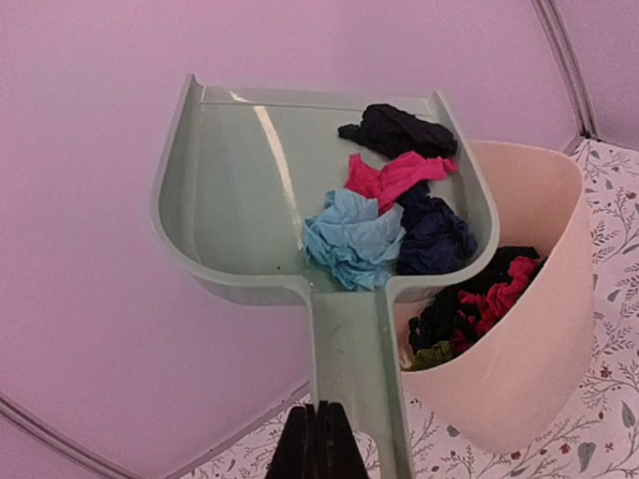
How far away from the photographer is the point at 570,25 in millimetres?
458

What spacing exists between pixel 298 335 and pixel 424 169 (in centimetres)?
45.0

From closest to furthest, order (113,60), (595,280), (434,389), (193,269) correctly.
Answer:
1. (193,269)
2. (434,389)
3. (113,60)
4. (595,280)

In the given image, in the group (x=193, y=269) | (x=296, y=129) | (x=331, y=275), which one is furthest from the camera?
(x=296, y=129)

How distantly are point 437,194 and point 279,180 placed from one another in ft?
0.244

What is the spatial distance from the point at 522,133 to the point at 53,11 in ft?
2.386

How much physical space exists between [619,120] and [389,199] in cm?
67.3

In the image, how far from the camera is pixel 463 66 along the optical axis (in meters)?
0.479

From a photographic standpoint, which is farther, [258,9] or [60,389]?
[60,389]

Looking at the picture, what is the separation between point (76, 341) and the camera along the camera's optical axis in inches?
18.18

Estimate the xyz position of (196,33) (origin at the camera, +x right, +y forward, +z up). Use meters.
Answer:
(-0.145, 0.371, 0.244)

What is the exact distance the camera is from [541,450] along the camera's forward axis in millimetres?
297

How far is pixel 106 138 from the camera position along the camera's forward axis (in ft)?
1.260

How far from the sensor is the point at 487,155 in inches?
11.72

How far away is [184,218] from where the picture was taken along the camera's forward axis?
149mm

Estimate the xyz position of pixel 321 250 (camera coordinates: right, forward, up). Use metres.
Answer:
(0.001, 0.144, -0.004)

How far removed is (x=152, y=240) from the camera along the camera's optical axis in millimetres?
448

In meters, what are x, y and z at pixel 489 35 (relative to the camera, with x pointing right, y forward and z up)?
(0.269, 0.472, 0.319)

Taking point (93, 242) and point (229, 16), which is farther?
point (93, 242)

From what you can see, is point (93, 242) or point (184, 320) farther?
point (184, 320)

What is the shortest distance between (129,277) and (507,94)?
0.644m

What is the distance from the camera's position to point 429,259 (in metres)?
0.138

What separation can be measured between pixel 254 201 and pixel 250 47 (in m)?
0.325
